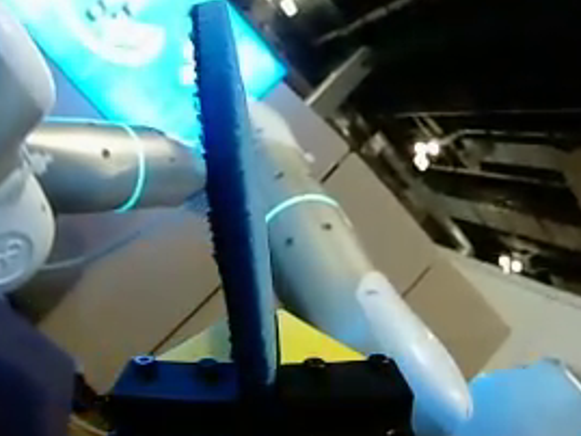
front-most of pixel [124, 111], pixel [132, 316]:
pixel [124, 111]
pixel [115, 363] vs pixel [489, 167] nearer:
pixel [115, 363]
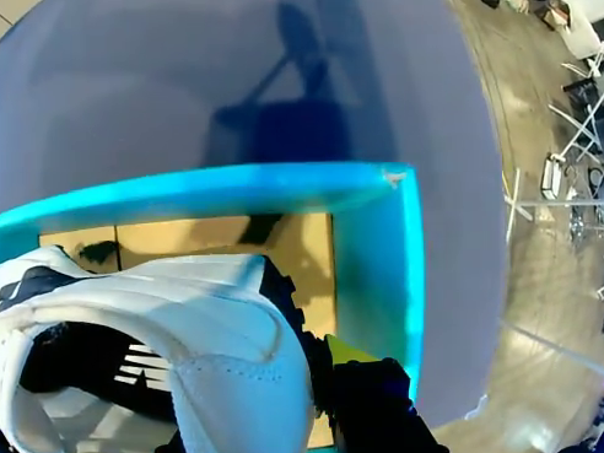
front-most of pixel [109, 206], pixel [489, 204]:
pixel [109, 206]
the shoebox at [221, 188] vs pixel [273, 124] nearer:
the shoebox at [221, 188]
